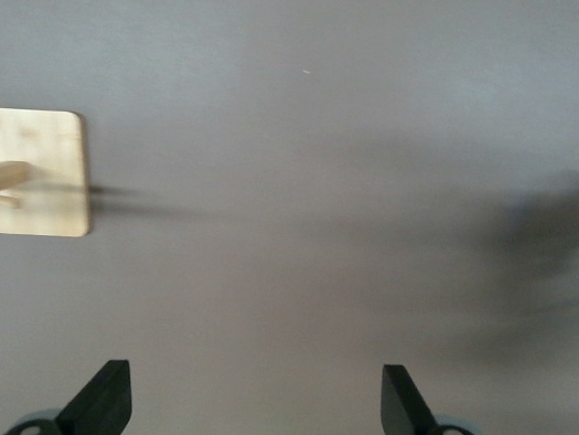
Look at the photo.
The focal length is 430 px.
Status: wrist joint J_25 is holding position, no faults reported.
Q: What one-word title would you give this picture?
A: Emptiness
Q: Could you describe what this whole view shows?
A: A plain, smooth grey surface fills most of the view, with a dark, blurry reflection or shadow on the right. A pale wooden piece with rounded corners and a peg-like part comes in from the left edge. Two black gripper fingers show at the bottom.
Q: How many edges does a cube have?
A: Twelve edges
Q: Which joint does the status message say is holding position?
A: J_25
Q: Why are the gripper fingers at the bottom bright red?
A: They aren't red; the gripper fingers are black.
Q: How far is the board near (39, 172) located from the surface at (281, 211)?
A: 31.2 cm
